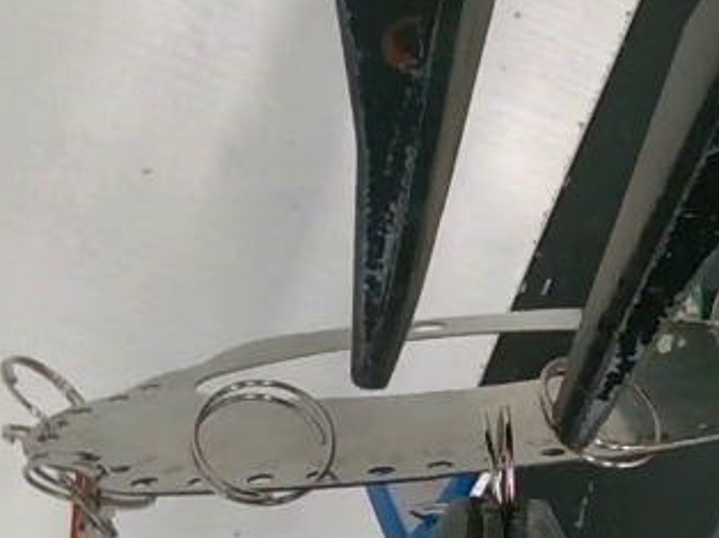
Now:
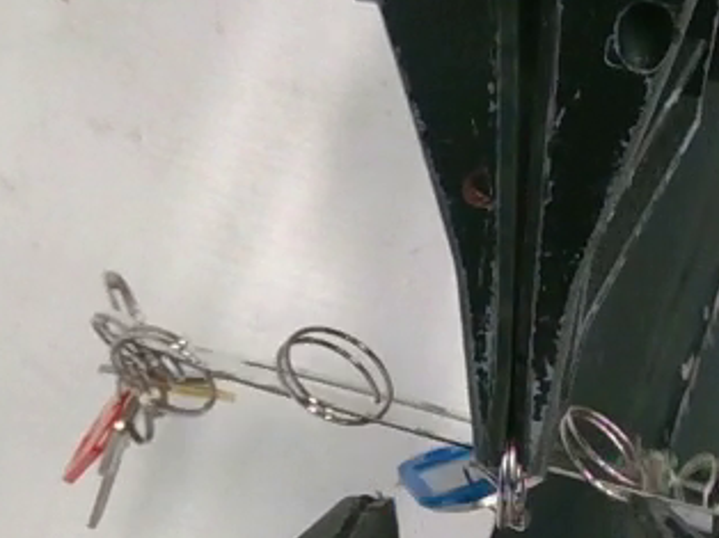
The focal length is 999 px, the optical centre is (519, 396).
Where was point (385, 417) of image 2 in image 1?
hidden
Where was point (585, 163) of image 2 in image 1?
moved
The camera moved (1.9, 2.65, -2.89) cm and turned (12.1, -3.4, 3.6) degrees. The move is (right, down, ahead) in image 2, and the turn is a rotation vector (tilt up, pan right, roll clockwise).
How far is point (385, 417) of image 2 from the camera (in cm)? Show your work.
In image 1: hidden, so can't triangulate
Estimated depth ≈ 41.5 cm
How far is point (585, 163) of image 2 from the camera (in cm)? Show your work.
In image 1: it moved, so can't triangulate
Estimated depth ≈ 13.8 cm
